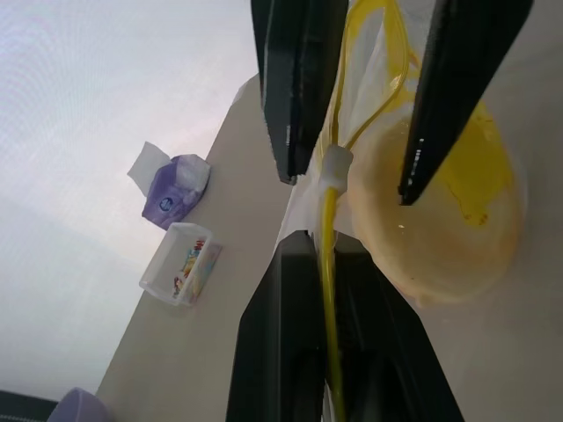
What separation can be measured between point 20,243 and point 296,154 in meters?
0.82

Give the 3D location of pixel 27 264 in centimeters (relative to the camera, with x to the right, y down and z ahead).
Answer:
(-52.0, 10.1, 70.2)

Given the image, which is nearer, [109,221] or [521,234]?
[521,234]

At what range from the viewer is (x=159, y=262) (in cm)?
52.4

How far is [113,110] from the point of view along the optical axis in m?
0.80

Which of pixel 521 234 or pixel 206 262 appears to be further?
pixel 206 262

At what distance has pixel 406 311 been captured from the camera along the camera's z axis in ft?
0.21

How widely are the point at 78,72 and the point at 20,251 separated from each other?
0.39 meters

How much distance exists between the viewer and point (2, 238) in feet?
2.22

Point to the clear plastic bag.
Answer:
[369,132]

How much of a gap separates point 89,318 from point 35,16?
24.63 inches

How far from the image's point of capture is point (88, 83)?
757 mm

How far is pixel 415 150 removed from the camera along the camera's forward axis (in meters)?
0.08

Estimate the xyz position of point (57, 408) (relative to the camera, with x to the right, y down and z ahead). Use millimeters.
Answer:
(-309, 267, 474)

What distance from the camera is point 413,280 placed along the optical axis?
14.9 cm

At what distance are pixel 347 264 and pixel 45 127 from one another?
84.5 centimetres

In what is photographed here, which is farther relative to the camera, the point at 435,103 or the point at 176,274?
the point at 176,274

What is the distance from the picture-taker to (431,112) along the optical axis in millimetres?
74
